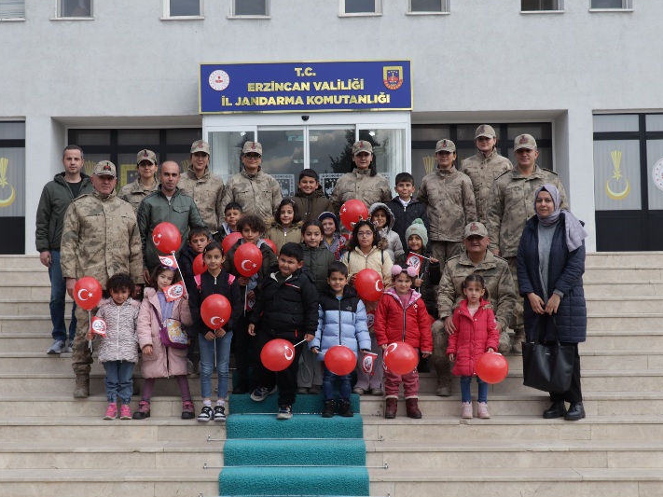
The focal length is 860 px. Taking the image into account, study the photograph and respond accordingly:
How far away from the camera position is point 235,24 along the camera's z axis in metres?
13.9

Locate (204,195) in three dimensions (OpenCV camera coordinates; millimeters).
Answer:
(-1274, -534, 8557)

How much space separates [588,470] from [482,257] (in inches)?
77.0

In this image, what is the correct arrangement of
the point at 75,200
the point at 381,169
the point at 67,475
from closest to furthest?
1. the point at 67,475
2. the point at 75,200
3. the point at 381,169

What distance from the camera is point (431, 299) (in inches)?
314

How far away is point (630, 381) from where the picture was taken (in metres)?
7.64

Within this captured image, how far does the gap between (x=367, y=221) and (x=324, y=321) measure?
1113mm

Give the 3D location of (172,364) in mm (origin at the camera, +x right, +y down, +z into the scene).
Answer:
(-1307, 954, 7027)

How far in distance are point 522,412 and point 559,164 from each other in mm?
8028

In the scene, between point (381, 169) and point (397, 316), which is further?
point (381, 169)

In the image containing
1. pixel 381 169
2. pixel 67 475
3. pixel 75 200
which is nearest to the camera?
pixel 67 475

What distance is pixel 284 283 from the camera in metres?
7.00

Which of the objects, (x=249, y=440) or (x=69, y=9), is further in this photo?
(x=69, y=9)

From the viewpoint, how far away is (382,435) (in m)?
6.83

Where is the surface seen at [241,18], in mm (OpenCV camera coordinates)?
(-1456, -3747, 13864)

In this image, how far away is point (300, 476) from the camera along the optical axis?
6221 mm

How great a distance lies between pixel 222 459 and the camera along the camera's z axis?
6.49m

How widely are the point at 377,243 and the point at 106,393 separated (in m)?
2.67

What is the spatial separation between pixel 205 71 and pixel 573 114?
5.91 metres

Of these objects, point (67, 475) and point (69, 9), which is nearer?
point (67, 475)

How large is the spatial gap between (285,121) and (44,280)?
5087mm

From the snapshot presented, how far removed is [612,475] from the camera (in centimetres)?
634

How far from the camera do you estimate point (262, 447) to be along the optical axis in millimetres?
6554
